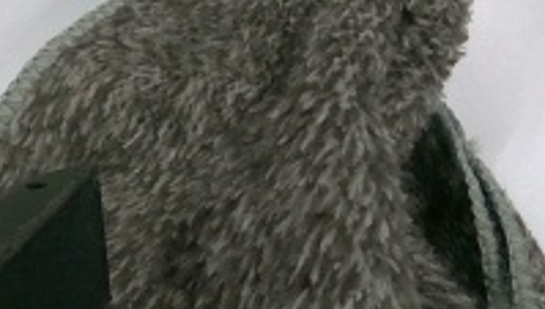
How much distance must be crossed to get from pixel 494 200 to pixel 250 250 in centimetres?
7.1

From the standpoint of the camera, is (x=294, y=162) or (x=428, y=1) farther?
(x=428, y=1)

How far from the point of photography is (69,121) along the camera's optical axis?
0.466ft

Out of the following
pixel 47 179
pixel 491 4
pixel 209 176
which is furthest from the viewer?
pixel 491 4

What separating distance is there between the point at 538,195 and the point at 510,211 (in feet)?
0.135

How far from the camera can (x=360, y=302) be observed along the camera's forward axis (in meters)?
0.093

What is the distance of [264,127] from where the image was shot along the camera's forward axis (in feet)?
0.384

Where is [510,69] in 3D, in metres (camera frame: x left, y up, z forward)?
(-0.081, 0.029, 0.198)

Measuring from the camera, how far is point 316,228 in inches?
3.87

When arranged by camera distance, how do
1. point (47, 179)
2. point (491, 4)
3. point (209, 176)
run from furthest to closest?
1. point (491, 4)
2. point (209, 176)
3. point (47, 179)

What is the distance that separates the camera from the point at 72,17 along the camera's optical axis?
196 mm

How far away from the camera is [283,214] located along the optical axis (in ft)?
0.334

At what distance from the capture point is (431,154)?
0.520ft

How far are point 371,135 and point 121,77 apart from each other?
67 millimetres

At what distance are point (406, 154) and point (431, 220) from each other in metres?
0.022

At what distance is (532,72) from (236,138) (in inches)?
4.73

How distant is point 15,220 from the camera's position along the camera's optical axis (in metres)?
0.076

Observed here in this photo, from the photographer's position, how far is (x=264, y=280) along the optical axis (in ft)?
0.331

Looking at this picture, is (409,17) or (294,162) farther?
(409,17)

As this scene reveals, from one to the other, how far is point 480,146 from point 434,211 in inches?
1.72

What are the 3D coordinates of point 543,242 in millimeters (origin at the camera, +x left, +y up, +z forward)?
(-80, -26, 172)

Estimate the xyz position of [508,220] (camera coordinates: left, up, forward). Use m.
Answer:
(-0.057, -0.016, 0.140)

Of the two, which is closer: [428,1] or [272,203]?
[272,203]
